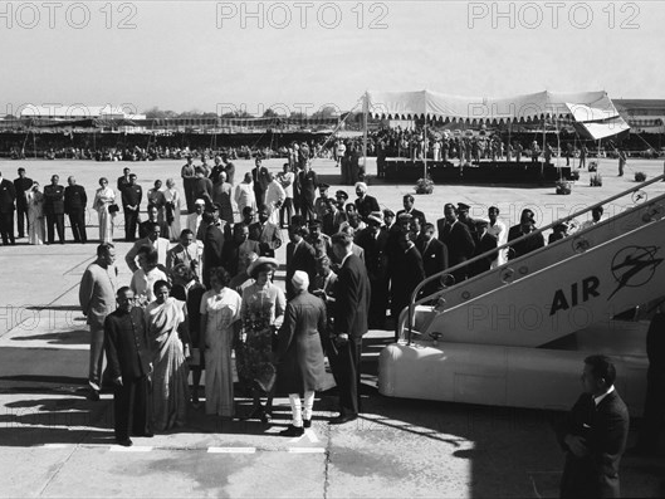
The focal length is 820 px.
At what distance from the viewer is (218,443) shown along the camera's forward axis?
289 inches

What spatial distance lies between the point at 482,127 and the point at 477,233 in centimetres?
2208

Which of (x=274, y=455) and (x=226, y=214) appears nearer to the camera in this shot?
(x=274, y=455)

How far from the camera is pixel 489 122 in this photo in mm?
30015

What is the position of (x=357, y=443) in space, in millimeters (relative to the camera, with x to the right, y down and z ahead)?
(225, 1733, 7338)

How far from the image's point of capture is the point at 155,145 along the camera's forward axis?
6017 centimetres

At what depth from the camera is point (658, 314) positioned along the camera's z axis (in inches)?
275

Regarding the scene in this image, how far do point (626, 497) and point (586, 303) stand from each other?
324 centimetres

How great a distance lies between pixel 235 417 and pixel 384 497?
2145 mm

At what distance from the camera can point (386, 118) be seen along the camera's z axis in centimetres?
2864

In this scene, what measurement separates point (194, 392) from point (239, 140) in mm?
56377

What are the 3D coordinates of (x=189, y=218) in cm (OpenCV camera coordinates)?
(-293, -64, 1682)

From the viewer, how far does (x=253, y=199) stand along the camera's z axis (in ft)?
58.0

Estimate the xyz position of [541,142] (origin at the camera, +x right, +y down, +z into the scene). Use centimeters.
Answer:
(1390, -712, 5451)

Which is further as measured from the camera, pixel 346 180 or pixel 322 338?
pixel 346 180

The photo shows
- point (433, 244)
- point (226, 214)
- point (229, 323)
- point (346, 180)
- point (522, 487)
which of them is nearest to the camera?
point (522, 487)

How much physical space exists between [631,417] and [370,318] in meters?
3.74

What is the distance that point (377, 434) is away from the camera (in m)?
7.56

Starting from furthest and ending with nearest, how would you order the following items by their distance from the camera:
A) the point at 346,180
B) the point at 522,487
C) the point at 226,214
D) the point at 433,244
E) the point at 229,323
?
the point at 346,180
the point at 226,214
the point at 433,244
the point at 229,323
the point at 522,487

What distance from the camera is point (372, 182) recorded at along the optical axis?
103ft

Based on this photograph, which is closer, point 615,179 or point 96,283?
point 96,283

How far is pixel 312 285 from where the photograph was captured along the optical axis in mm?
9362

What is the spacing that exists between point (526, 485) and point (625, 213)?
118 inches
